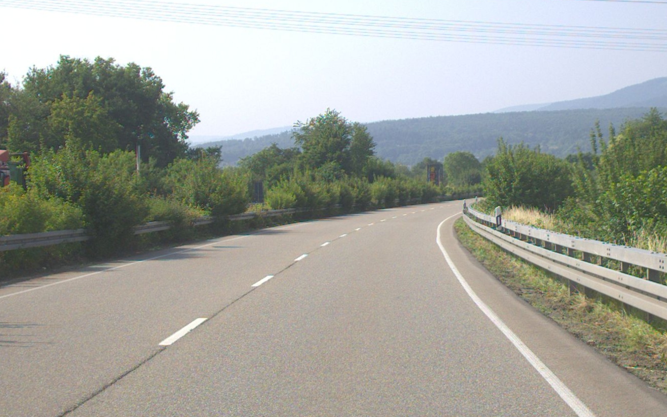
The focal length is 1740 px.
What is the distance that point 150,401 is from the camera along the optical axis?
13252 mm

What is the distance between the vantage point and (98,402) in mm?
13229

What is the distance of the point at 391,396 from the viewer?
13.6m

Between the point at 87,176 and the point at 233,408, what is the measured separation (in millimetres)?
31559

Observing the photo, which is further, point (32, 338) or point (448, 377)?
point (32, 338)

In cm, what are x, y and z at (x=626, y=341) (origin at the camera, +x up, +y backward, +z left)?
(-149, -1956, -330)

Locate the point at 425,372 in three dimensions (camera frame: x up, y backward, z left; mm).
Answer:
(-1462, -15591, -828)

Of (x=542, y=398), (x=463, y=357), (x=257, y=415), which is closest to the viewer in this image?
(x=257, y=415)

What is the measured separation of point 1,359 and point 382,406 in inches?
207

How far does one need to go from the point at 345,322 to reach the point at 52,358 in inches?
216

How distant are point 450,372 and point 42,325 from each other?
293 inches

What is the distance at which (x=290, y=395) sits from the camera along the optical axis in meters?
13.7

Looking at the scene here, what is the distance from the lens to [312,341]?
62.2ft

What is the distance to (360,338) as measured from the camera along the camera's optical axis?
63.7ft

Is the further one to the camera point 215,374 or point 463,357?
point 463,357

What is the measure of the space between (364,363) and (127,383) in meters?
2.76

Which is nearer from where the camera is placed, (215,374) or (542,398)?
(542,398)

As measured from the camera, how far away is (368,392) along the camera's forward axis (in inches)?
548

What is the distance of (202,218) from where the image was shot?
61.6m

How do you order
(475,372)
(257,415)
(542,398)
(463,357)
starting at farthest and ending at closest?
(463,357) > (475,372) > (542,398) > (257,415)

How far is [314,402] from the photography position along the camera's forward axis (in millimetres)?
13260

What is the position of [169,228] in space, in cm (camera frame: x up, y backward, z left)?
(-62, -5497, 515)

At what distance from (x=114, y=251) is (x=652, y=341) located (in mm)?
27427
